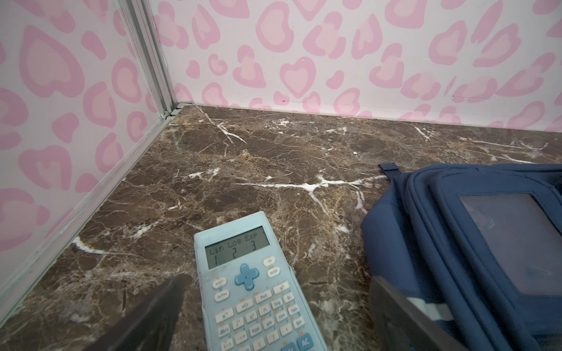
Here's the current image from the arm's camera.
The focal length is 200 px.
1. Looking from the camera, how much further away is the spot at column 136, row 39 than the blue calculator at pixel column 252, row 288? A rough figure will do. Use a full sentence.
From the viewpoint, the spot at column 136, row 39 is farther than the blue calculator at pixel column 252, row 288 by approximately 19 centimetres.
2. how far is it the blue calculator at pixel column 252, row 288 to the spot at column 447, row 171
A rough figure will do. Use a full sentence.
The blue calculator at pixel column 252, row 288 and the spot at column 447, row 171 are 22 centimetres apart.
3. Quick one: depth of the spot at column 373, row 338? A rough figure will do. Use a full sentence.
The camera is separated from the spot at column 373, row 338 by 16 centimetres.
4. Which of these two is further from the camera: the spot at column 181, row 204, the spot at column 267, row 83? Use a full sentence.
Of the spot at column 181, row 204 and the spot at column 267, row 83, the one farther from the camera is the spot at column 267, row 83.
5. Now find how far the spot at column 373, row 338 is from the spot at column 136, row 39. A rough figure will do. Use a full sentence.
The distance from the spot at column 136, row 39 to the spot at column 373, row 338 is 53 centimetres.
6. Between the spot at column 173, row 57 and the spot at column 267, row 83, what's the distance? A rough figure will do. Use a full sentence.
The segment joining the spot at column 173, row 57 and the spot at column 267, row 83 has a length of 20 centimetres.
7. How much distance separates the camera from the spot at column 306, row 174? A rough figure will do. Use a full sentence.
Seen from the camera, the spot at column 306, row 174 lies at a depth of 29 centimetres.
